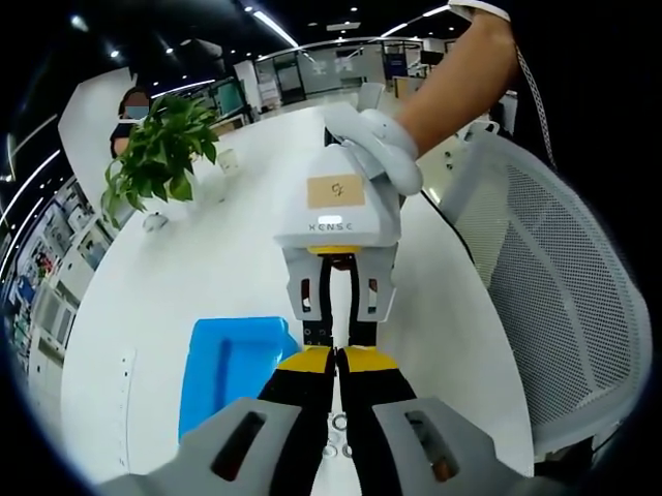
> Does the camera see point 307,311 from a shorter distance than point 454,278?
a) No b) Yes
b
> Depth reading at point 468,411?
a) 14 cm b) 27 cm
a
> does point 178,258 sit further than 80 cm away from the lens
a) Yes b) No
b
